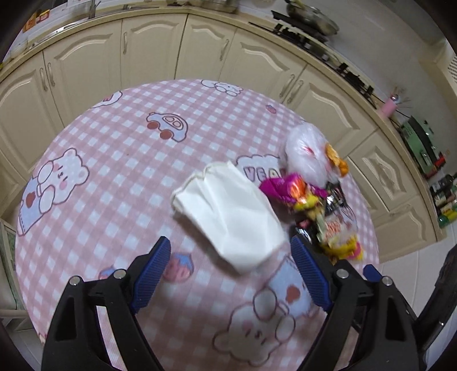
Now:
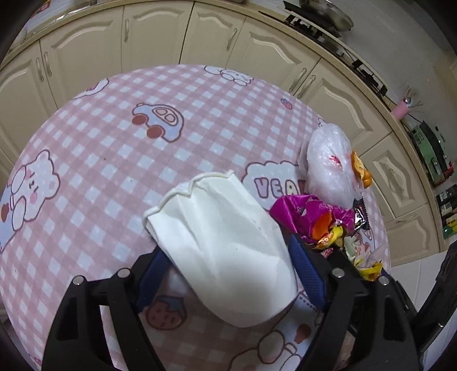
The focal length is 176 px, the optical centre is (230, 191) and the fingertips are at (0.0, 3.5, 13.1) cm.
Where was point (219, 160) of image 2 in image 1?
[216, 154]
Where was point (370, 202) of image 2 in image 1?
[350, 188]
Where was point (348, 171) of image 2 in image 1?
[321, 159]
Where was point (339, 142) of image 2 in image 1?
[312, 136]
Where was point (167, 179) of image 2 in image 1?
[177, 168]
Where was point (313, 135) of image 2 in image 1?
[290, 132]
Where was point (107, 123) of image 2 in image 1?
[126, 128]
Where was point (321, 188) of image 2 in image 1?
[297, 171]
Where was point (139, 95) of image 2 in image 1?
[150, 106]
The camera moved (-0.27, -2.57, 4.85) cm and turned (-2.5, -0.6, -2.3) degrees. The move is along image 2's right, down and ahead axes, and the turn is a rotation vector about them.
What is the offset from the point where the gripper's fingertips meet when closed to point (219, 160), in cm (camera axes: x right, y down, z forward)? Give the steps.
Same point in image 1: (216, 154)
Lens distortion: small
Corrected for the turn = (216, 154) rotated by (2.5, 0.6, 2.3) degrees = (219, 145)
Parallax in y = 145 − 160 = -15 px
Pixels from centre = 145 − 191 = -46 px
Depth = (focal length × move down − pixels from centre × move ahead) / parallax = (176 × (-2.57) − (-46) × 4.85) / (-15) = (-452.32 − (-223.1)) / (-15) = -229.22 / (-15) = 15.3 cm
Right of the camera = (x − centre x) × depth / focal length = (219 − 230) × 15.3 / 176 = -1.0 cm
Down from the camera = (y − centre y) × depth / focal length = (160 − 191) × 15.3 / 176 = -2.7 cm
From the fingertips = (right, down, depth) − fingertips = (-1.0, -2.7, 15.3) − (0.0, 3.5, 13.1) = (-1.0, -6.2, 2.2) cm
Would the fingertips close on that exact spot? no
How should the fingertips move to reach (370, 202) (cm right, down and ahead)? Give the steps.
Same point in image 1: (350, 188)
Lens distortion: too large to triangulate
Depth by eye ≈ 21.9 cm
Right of the camera ≈ 22.7 cm
Down from the camera ≈ 1.9 cm
From the fingertips = (right, down, depth) − fingertips = (22.7, 1.9, 21.9) − (0.0, 3.5, 13.1) = (22.7, -1.6, 8.8) cm
Would the fingertips close on that exact spot? no
